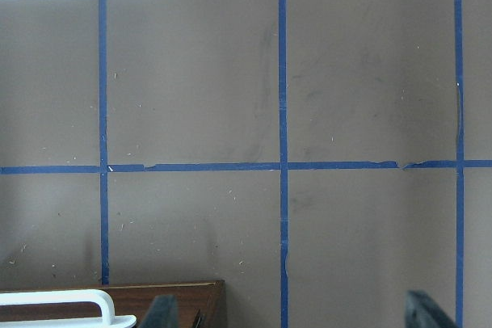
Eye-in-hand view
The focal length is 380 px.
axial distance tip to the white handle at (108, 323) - 20.9cm
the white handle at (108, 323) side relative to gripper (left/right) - Left
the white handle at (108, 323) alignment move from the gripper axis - Left: 16.9cm / down: 12.5cm
